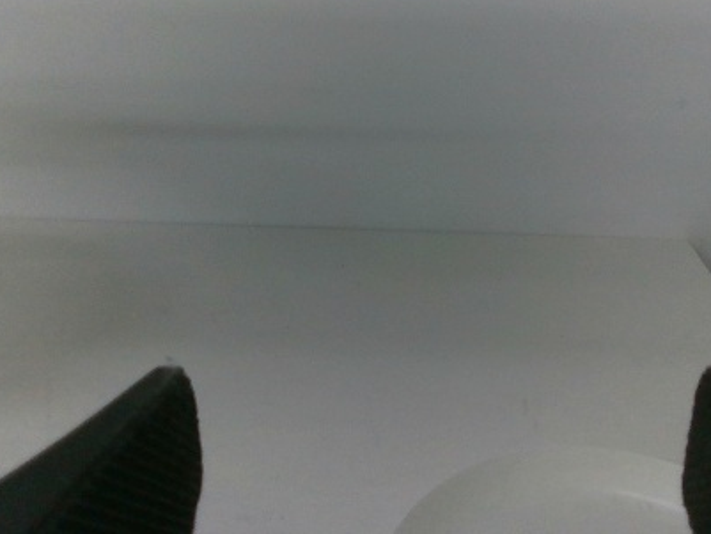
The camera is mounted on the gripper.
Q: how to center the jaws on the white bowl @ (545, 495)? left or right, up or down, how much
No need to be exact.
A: It needs 58 millimetres to the right and 180 millimetres down.
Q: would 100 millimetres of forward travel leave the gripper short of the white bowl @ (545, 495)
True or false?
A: true
